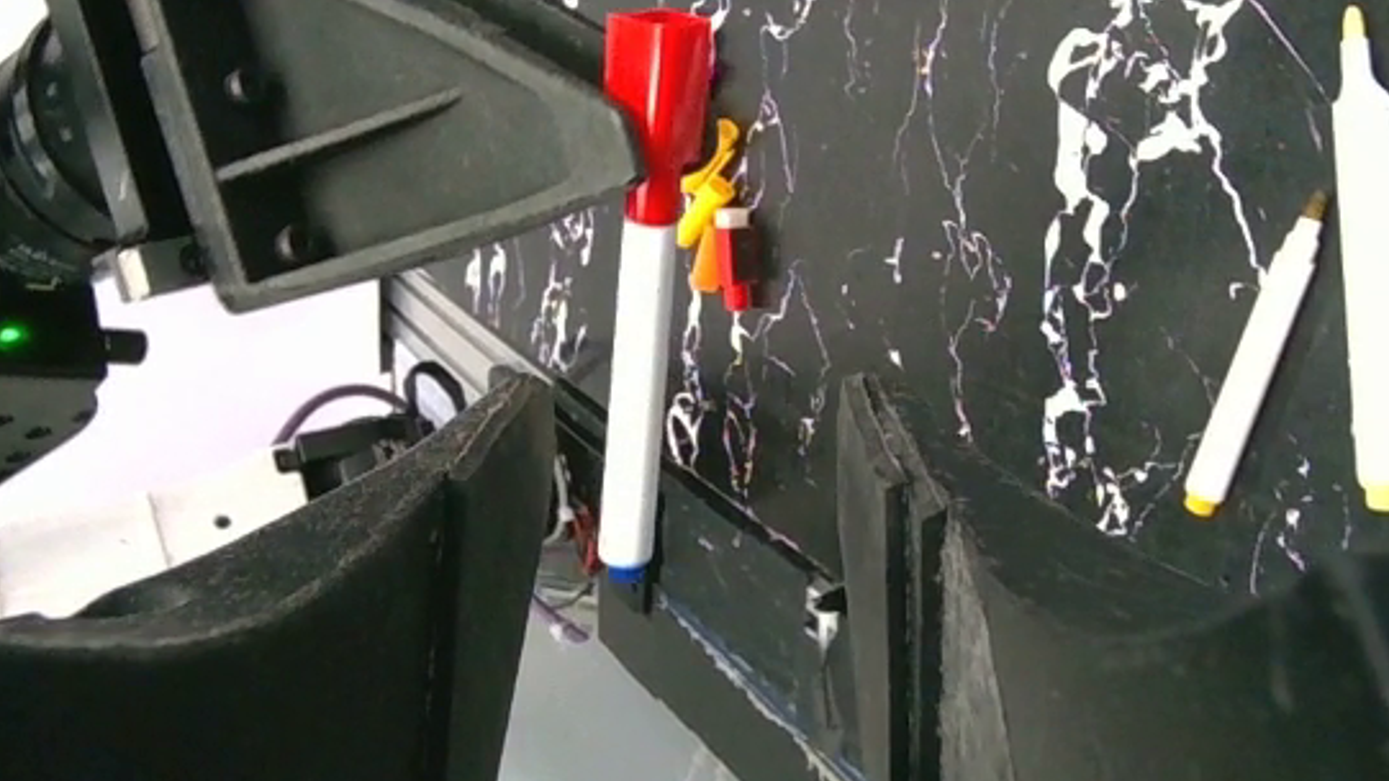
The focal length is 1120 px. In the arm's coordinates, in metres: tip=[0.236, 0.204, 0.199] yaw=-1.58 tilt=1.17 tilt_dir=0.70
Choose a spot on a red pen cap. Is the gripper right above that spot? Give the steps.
Red pen cap: pixel (658, 68)
Spot straight below the gripper: (1363, 294)
Error right in the picture: about -0.024 m
Error up in the picture: about 0.045 m
Picture right, in the arm's axes = (cos(yaw), sin(yaw)) = (cos(-1.58), sin(-1.58)) = (-0.009, -1.000)
Picture up, in the arm's axes = (-sin(yaw), cos(yaw)) = (1.000, -0.009)
Move = error right * picture right + error up * picture up = -0.024 * (-0.009, -1.000) + 0.045 * (1.000, -0.009) = (0.045, 0.024) m
Target = tip + move = (0.236, 0.204) + (0.045, 0.024) = (0.281, 0.228) m
Length of the move = sqrt(0.045^2 + 0.024^2) = 0.051 m
Lined up (within 0.02 m)? 0.051 >= 0.02, so no
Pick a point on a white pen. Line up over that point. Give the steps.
White pen: pixel (1285, 281)
Spot straight below the gripper: (1363, 294)
Error right in the picture: about -0.020 m
Error up in the picture: about 0.001 m
Picture right, in the arm's axes = (cos(yaw), sin(yaw)) = (cos(-1.58), sin(-1.58)) = (-0.009, -1.000)
Picture up, in the arm's axes = (-sin(yaw), cos(yaw)) = (1.000, -0.009)
Move = error right * picture right + error up * picture up = -0.020 * (-0.009, -1.000) + 0.001 * (1.000, -0.009) = (0.001, 0.020) m
Target = tip + move = (0.236, 0.204) + (0.001, 0.020) = (0.237, 0.224) m
Length of the move = sqrt(0.001^2 + 0.020^2) = 0.02002 m
Lined up already (within 0.02 m)? 0.02002 >= 0.02, so no
